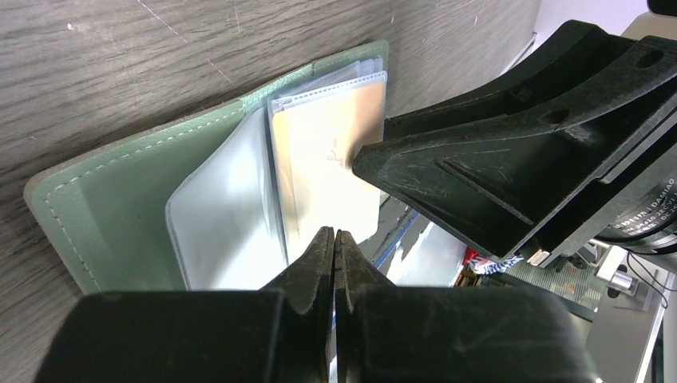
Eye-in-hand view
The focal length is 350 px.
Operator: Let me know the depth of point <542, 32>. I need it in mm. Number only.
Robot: 608
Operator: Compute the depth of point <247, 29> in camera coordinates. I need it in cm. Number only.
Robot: 10.8
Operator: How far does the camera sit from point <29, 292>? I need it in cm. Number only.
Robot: 8.2
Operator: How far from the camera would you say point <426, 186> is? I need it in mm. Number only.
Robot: 153
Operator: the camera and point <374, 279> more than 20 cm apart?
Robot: No.
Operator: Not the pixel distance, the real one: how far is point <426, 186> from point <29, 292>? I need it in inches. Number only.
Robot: 5.4
